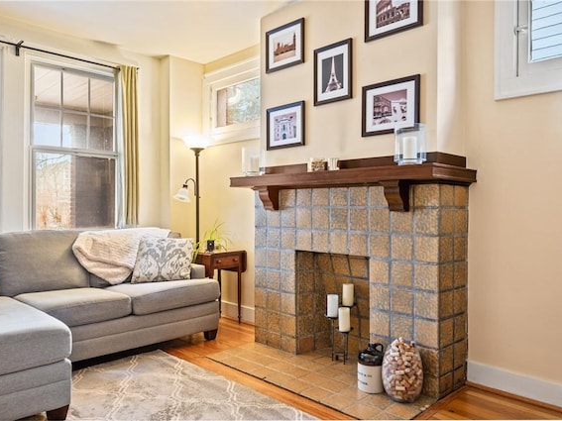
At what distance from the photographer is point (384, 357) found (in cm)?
256

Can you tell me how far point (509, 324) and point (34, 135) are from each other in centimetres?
392

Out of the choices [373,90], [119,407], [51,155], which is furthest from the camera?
[51,155]

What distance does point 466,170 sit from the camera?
256 centimetres

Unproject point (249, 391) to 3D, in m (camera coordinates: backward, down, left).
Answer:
(-2.59, 1.05, 0.18)

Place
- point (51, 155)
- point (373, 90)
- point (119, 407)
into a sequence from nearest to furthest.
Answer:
point (119, 407) → point (373, 90) → point (51, 155)

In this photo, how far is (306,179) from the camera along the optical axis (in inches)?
116

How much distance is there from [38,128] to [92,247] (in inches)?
48.4

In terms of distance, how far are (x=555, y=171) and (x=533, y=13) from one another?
2.98ft

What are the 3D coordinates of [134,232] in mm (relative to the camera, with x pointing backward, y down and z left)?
(-3835, 186, 1248)

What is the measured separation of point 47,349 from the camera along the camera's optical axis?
224cm

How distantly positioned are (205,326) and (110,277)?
0.83 meters

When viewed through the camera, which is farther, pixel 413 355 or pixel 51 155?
pixel 51 155

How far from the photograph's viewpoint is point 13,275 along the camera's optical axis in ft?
10.6

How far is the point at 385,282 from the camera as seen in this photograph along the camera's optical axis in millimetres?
2722

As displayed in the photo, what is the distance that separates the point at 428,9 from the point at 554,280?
167 centimetres

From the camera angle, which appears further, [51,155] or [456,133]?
[51,155]

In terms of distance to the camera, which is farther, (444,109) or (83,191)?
(83,191)

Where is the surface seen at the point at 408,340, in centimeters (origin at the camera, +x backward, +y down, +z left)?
(-261, 77, -76)

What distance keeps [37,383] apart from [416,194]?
7.25 feet

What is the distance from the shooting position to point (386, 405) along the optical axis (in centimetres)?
238

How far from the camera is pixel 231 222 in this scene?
438 cm

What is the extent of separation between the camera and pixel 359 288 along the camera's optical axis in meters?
3.17
